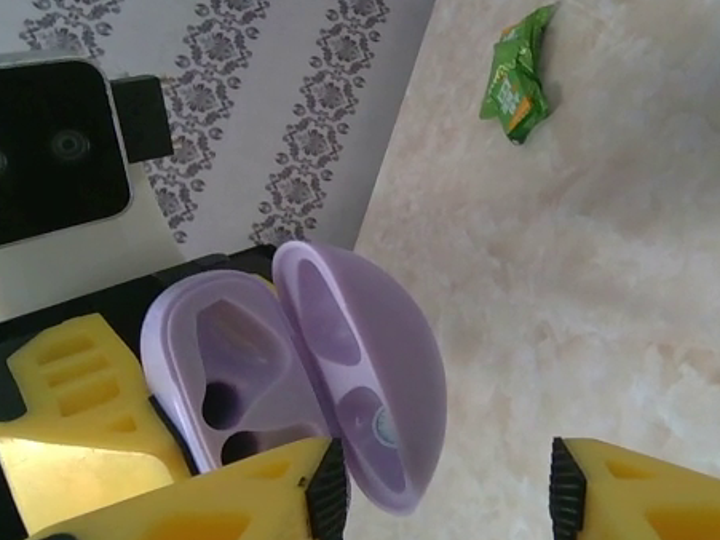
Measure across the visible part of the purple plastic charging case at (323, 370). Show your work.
Real size ≈ 5.1 cm
Opposite edges: (142, 331), (444, 397)
Size in pixels = √((444 − 142)² + (397 − 331)²) = 309 px
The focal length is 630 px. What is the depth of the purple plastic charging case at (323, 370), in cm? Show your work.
Distance from the camera = focal length × real size / size in pixels = 630 × 5.1 / 309 = 10.4 cm
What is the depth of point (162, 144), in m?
0.172
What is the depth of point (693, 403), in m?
0.280
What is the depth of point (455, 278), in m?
0.494
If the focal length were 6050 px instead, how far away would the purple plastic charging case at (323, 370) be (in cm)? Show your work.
Distance from the camera = focal length × real size / size in pixels = 6050 × 5.1 / 309 = 99.9 cm
